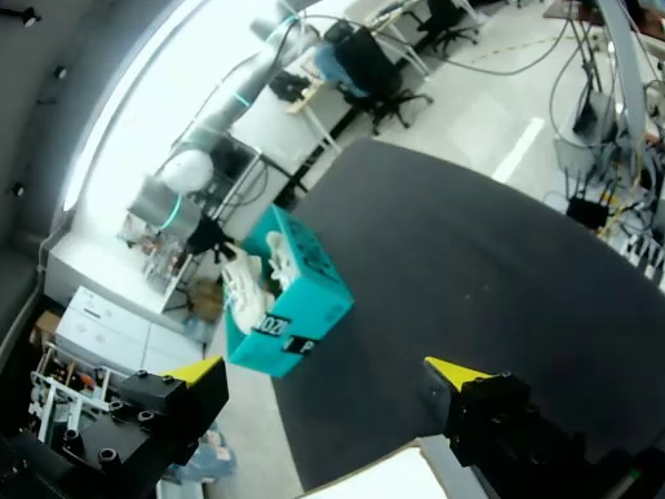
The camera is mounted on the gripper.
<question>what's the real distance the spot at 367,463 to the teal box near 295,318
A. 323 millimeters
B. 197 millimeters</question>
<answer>A</answer>
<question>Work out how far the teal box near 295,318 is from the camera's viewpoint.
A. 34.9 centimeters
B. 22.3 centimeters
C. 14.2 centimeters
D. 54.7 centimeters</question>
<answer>D</answer>
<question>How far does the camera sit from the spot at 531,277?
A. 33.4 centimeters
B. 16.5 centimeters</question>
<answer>A</answer>
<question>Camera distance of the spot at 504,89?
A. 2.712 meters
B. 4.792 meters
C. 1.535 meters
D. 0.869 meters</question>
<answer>C</answer>
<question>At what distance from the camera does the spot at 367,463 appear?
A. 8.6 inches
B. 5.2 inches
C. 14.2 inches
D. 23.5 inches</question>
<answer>C</answer>
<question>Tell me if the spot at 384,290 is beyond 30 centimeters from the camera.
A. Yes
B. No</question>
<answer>A</answer>
